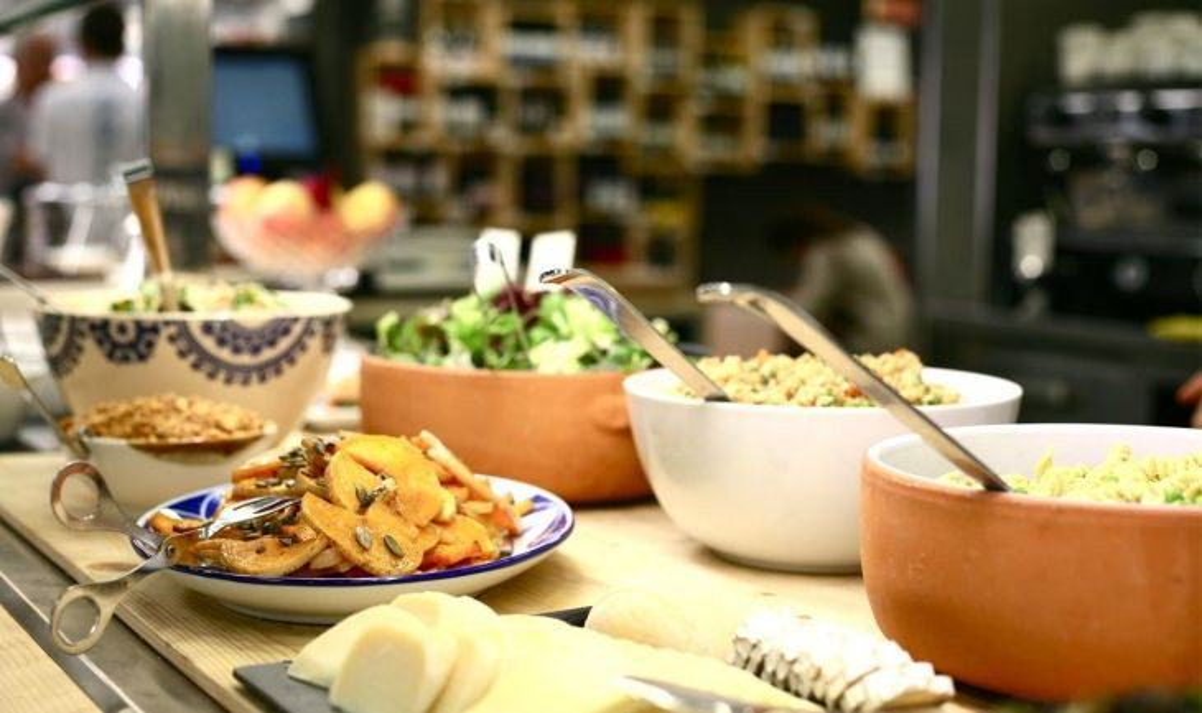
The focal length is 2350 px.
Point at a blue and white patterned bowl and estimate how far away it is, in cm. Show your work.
Position in the image: (195, 353)
Opposite edges: (43, 346), (333, 353)
Size in the image = sqrt((333 - 43)^2 + (353 - 346)^2) = 290 px
Physical size ≈ 25.1 cm
Depth = focal length * physical size / size in the image = 2350 * 25.1 / 290 = 203.4 cm
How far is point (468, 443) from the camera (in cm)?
197.6
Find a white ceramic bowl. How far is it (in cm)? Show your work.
Position in the image: (779, 465)
Opposite edges: (651, 481), (1016, 415)
Size in the image = sqrt((1016 - 651)^2 + (481 - 415)^2) = 371 px
Physical size ≈ 27.0 cm
Depth = focal length * physical size / size in the image = 2350 * 27.0 / 371 = 171.0 cm
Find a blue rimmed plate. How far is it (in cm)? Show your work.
Position in the image: (364, 590)
Opposite edges: (144, 557), (568, 534)
Size in the image = sqrt((568 - 144)^2 + (557 - 534)^2) = 425 px
Physical size ≈ 28.4 cm
Depth = focal length * physical size / size in the image = 2350 * 28.4 / 425 = 157.0 cm
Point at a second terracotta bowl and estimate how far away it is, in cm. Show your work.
Position in the image: (516, 425)
Opposite edges: (361, 386), (638, 458)
Size in the image = sqrt((638 - 361)^2 + (458 - 386)^2) = 286 px
Physical size ≈ 24.0 cm
Depth = focal length * physical size / size in the image = 2350 * 24.0 / 286 = 197.2 cm
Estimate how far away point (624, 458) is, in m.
1.984
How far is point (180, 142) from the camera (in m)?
2.455
